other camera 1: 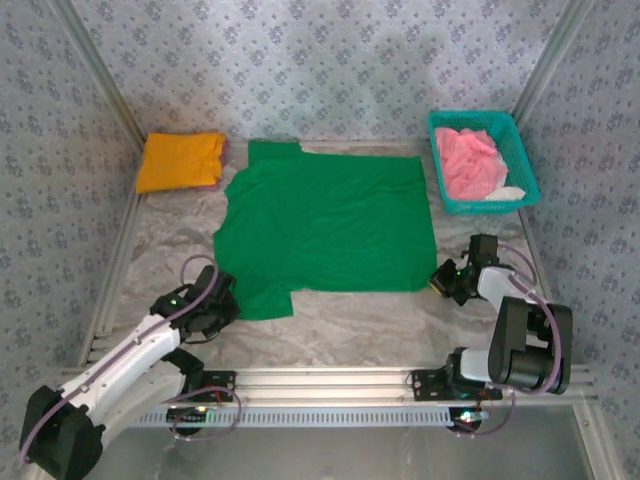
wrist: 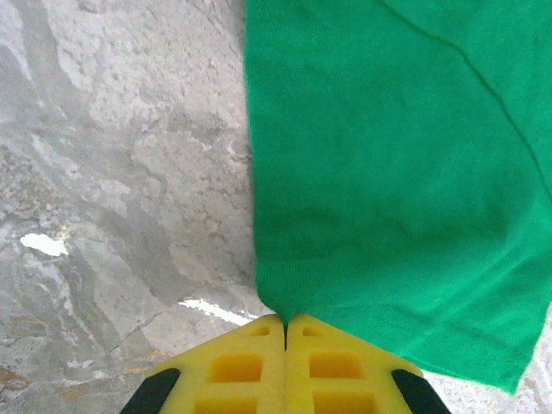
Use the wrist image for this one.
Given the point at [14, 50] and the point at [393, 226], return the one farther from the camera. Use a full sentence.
Between the point at [14, 50] and the point at [393, 226], the object deeper in the scene is the point at [393, 226].
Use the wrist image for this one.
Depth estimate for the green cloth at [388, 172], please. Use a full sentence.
The depth of the green cloth at [388, 172] is 13.2 cm.
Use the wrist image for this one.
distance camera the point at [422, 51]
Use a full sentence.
The point at [422, 51] lies at roughly 12.7 cm from the camera.
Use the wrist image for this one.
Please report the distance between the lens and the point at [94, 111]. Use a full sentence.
The distance between the lens and the point at [94, 111] is 10.1 cm.
